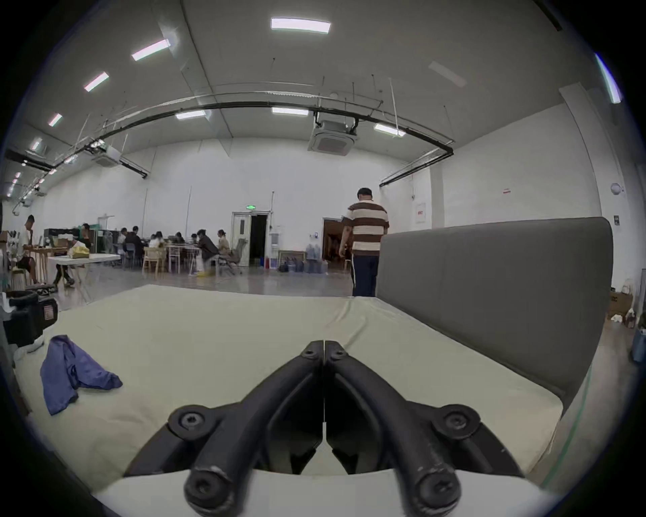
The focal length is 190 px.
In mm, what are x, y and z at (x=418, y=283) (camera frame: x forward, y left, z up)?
(964, -523, -135)

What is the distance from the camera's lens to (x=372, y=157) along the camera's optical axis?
7403 millimetres

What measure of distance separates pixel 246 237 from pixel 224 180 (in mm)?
2432

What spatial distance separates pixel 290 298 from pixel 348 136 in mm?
3718

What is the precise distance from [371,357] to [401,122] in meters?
6.74

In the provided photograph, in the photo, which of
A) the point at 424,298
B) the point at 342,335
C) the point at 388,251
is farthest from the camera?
the point at 388,251

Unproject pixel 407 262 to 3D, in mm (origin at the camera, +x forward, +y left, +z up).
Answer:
(1073, -509, -24)

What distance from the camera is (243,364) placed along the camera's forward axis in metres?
0.50

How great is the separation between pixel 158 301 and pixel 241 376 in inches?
35.04

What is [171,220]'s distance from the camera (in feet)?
19.49

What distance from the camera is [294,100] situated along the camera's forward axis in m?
4.21

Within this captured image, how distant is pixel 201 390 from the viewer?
340 millimetres

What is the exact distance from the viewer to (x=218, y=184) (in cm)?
627.4

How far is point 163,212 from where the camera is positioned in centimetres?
582.5

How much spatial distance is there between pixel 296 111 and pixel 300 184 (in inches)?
108.78

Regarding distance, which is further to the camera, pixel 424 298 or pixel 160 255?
pixel 160 255

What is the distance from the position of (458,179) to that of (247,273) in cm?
843.5

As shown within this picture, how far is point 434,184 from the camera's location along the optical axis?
674.0 centimetres

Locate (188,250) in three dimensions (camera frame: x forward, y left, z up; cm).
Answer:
(473.0, 395.3, 23.7)

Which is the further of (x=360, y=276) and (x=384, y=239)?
(x=360, y=276)

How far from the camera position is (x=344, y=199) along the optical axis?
7.31 meters

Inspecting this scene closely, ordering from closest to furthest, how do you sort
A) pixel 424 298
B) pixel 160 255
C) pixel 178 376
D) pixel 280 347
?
1. pixel 178 376
2. pixel 280 347
3. pixel 424 298
4. pixel 160 255
